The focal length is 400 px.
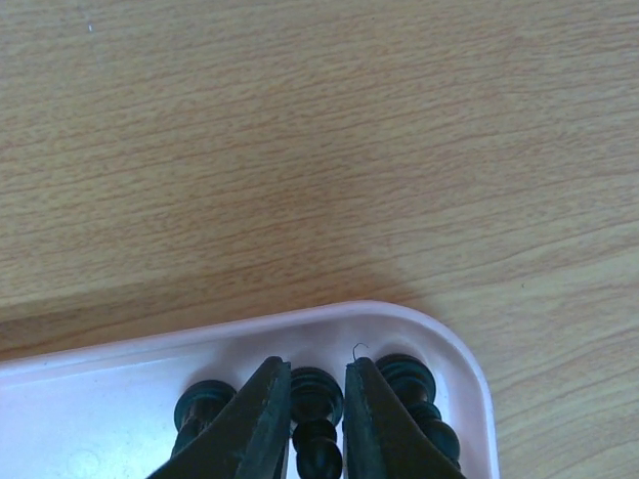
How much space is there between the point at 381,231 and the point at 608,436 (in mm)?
99

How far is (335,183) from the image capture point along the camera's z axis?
0.354 feet

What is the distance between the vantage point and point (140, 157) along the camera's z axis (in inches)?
4.04

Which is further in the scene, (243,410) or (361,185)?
(361,185)

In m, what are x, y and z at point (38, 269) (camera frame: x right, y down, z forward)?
(-0.073, 0.008, 0.103)

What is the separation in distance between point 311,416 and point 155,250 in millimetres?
58

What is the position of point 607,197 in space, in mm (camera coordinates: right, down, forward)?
(84, -12, 116)

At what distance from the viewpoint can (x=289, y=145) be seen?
0.106 m

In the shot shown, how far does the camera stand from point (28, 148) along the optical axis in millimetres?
100

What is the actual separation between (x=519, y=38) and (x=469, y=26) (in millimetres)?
15

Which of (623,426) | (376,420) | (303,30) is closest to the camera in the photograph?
(376,420)

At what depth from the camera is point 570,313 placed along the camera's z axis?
119 mm

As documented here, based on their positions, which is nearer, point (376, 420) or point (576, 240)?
point (376, 420)

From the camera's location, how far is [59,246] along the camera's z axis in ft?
0.338

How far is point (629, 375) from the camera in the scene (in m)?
0.123

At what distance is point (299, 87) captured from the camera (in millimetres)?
104

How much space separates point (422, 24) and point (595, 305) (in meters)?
0.096

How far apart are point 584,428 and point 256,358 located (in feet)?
0.342

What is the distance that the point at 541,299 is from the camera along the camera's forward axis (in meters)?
0.117

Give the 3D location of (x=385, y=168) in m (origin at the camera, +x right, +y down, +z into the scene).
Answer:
(0.018, -0.019, 0.109)

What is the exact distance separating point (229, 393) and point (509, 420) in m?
0.084

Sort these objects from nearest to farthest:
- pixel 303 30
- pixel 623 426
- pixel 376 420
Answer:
1. pixel 376 420
2. pixel 303 30
3. pixel 623 426

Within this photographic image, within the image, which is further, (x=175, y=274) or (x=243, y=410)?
(x=175, y=274)
